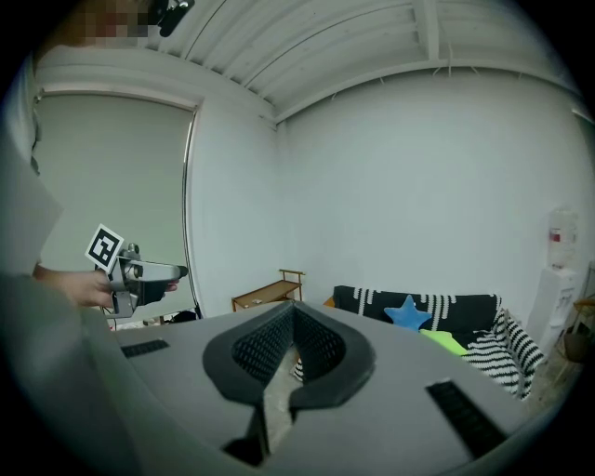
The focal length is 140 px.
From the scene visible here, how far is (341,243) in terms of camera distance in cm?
136.7

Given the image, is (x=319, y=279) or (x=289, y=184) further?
(x=289, y=184)

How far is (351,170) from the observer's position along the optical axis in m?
1.26

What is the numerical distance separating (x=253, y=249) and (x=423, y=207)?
5.216 feet

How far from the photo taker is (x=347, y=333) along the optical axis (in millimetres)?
62

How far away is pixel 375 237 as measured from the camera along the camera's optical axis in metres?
1.17

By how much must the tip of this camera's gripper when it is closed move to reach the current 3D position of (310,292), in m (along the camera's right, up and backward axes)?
(0.204, -0.625, -1.511)

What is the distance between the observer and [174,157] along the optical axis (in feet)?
3.17

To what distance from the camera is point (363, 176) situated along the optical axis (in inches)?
47.10

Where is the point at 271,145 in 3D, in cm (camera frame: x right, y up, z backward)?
(-28.1, 117.7, -166.0)

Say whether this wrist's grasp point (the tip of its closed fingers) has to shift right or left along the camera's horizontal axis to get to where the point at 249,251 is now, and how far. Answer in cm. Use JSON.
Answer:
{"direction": "left", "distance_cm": 42.9}

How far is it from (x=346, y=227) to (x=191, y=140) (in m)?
1.72

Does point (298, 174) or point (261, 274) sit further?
point (298, 174)

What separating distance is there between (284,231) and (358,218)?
2.900ft

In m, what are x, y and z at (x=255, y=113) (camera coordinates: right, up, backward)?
(-0.485, 1.545, -1.440)

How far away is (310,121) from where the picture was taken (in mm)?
1477

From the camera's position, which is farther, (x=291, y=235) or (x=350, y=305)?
(x=291, y=235)

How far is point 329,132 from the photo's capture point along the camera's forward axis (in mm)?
1353

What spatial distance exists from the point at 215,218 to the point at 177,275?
1.06 m

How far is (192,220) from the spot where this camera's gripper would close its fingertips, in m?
1.19

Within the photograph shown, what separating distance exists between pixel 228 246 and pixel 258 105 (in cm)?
177.1

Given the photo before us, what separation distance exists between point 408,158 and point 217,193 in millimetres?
1702

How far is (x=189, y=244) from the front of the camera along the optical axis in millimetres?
1025

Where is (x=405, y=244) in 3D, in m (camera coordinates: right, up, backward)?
(0.944, -0.071, -1.011)

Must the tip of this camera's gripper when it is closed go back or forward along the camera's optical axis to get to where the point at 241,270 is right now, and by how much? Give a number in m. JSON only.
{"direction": "forward", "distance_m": 1.181}
